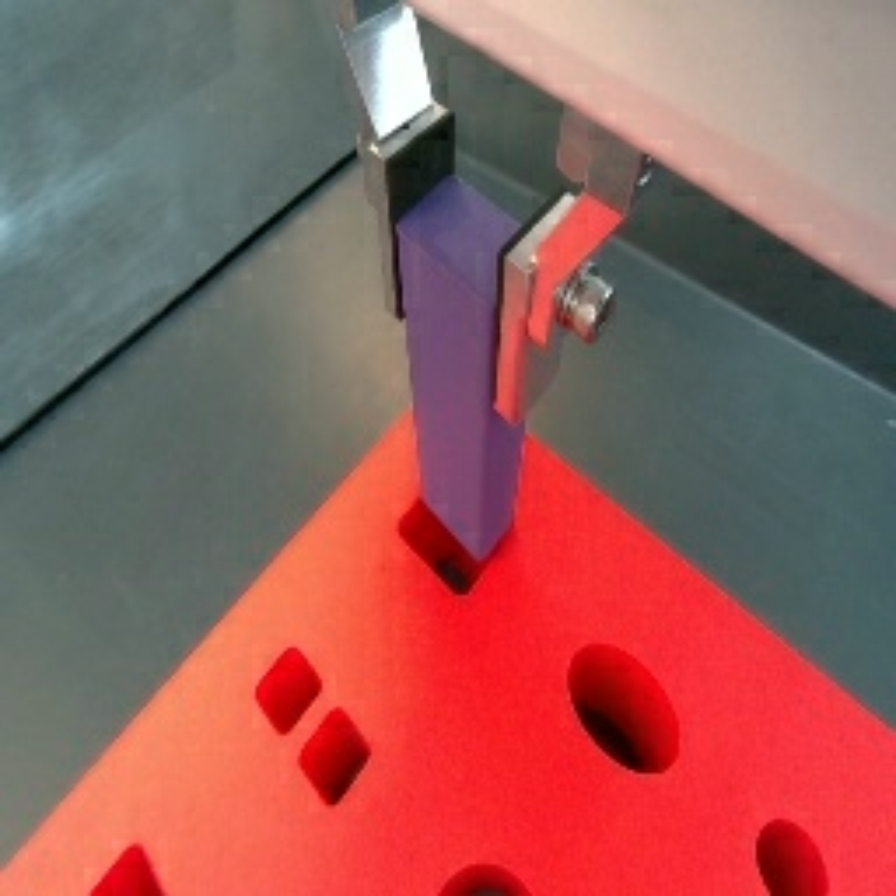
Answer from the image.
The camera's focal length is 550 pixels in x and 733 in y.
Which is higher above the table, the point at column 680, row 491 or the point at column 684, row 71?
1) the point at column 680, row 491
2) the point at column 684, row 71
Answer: 2
